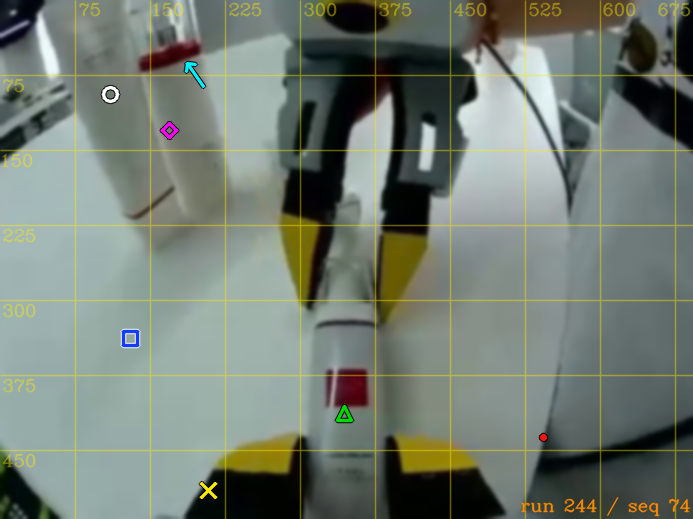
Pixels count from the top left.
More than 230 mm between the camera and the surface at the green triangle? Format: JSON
{"value": false}
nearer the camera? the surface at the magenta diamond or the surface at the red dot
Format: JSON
{"value": "surface at the red dot"}
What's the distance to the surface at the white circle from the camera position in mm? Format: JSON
{"value_mm": 149}
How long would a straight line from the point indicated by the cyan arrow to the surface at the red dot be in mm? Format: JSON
{"value_mm": 294}
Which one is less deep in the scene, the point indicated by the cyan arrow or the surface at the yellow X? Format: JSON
{"value": "surface at the yellow X"}
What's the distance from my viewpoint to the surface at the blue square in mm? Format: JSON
{"value_mm": 169}
